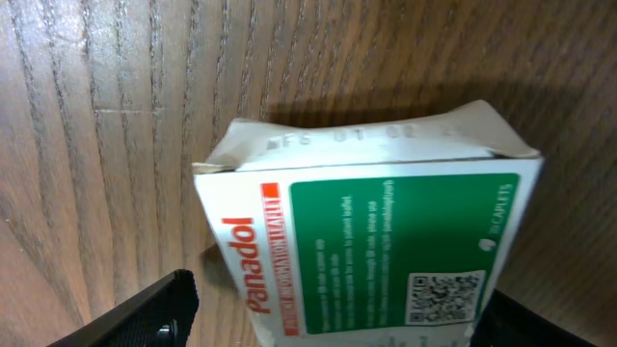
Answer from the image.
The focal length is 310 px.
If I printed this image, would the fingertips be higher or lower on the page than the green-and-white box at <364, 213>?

lower

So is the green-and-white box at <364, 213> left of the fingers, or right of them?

right

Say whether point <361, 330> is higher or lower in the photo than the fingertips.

lower

